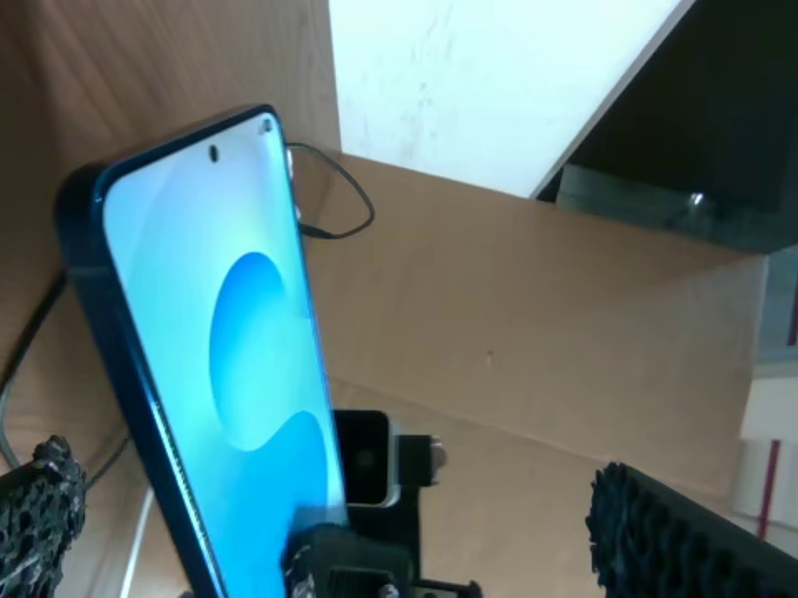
How much left-right adjustment before the fingers are lined up with the phone seen at (177, 218)? A rough figure will do. Tell me briefly.

My estimate is 1 in to the left.

Give the depth of the phone seen at (177, 218) relative to the camera. A rough figure will do. Tell me briefly.

Close to 4 in.

